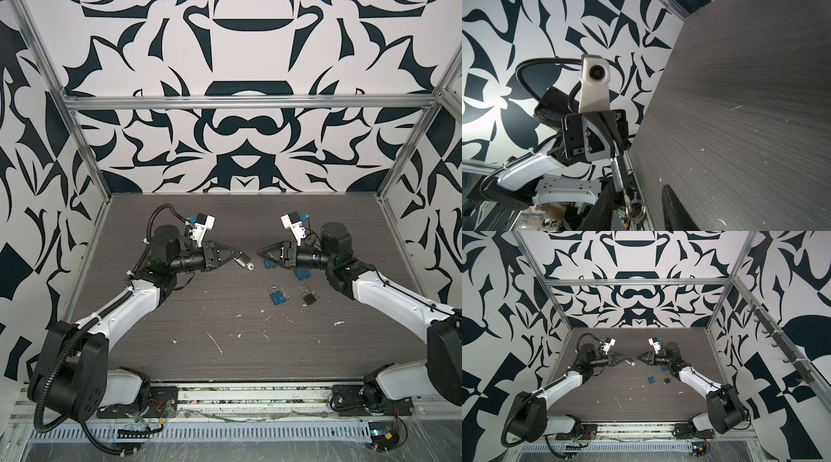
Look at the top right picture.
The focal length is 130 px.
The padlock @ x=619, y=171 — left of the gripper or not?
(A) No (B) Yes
B

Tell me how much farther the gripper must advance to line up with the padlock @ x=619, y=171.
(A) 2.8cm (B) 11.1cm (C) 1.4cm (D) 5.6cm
A

